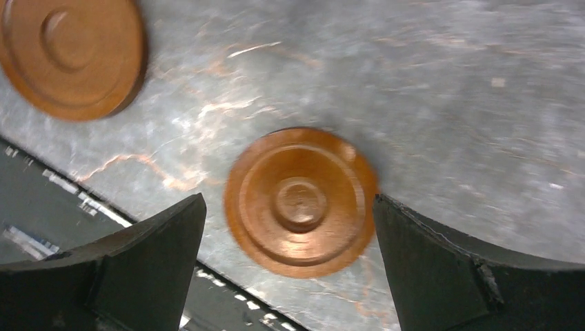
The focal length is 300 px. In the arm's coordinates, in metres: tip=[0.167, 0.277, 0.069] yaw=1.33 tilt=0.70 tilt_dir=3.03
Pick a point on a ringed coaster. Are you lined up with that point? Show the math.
Ringed coaster: at (301, 189)
Where the gripper would land if lowered vertically: (297, 175)
Offset right in the picture ~ 0.004 m
Offset up in the picture ~ -0.010 m
Picture right, in the arm's axes = (cos(yaw), sin(yaw)) = (cos(1.33), sin(1.33)) = (0.238, 0.971)
Picture up, in the arm's axes = (-sin(yaw), cos(yaw)) = (-0.971, 0.238)
Move = offset right * picture right + offset up * picture up = 0.004 * (0.238, 0.971) + (-0.010) * (-0.971, 0.238) = (0.011, 0.002) m
Target = tip + move = (0.167, 0.277) + (0.011, 0.002) = (0.178, 0.279) m
Distance to move = sqrt(0.011**2 + 0.002**2) = 0.011 m
Lined up (within 0.02 m)? 0.011 < 0.02, so yes
